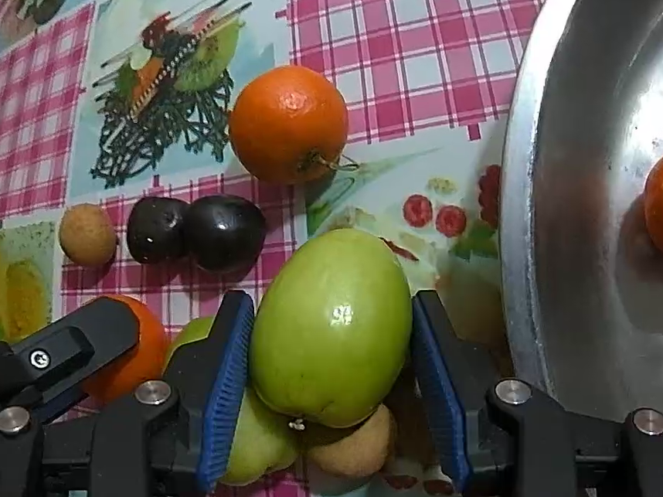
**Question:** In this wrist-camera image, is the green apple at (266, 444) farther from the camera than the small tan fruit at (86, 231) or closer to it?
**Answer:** closer

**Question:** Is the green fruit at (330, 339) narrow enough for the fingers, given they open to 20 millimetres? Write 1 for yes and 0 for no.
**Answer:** 0

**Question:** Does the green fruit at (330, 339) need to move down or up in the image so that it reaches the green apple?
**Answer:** down

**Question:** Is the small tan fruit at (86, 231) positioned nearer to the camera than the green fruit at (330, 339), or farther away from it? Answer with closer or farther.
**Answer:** farther

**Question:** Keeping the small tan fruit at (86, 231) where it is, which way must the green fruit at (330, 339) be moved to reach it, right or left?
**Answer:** left

